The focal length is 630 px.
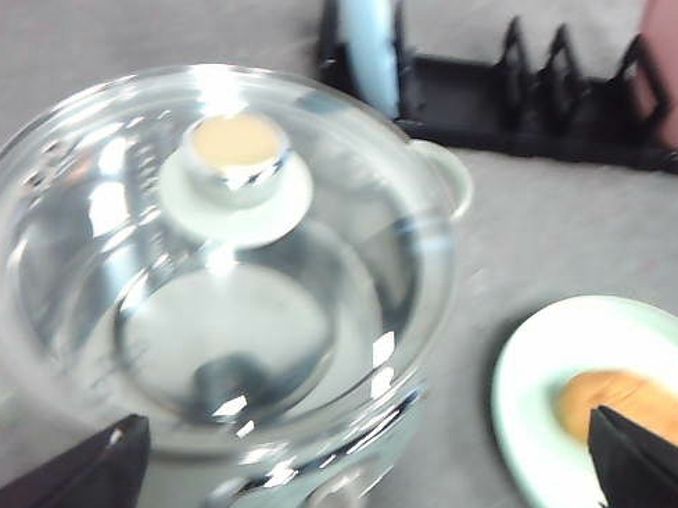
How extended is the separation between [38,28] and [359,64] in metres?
0.33

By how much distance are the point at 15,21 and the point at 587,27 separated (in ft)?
2.06

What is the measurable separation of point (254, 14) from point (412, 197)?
15.95 inches

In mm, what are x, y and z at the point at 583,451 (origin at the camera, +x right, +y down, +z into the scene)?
(168, 136, 422)

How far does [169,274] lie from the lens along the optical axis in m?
0.43

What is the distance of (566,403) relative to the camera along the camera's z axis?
41.4cm

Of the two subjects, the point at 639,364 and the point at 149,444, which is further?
the point at 639,364

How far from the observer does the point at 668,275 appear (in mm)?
536

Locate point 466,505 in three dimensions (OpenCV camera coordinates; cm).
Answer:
(8.1, 16.0, 39.1)

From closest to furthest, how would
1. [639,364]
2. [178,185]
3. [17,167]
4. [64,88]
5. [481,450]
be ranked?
[178,185] < [17,167] < [481,450] < [639,364] < [64,88]

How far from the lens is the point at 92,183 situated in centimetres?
36.5

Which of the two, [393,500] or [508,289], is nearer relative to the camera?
[393,500]

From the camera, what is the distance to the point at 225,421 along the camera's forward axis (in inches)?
14.87

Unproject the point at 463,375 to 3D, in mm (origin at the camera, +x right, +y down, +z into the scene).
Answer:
(91, 88, 450)

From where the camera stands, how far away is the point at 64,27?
629mm

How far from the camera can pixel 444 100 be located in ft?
2.08

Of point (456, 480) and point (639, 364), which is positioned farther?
point (639, 364)

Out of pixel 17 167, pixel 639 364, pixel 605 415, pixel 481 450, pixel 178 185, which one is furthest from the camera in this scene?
pixel 639 364

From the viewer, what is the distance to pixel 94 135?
362mm

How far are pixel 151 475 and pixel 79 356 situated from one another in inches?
5.44

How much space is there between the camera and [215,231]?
286 millimetres

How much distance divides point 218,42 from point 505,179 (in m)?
0.32

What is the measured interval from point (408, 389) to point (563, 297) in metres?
0.26
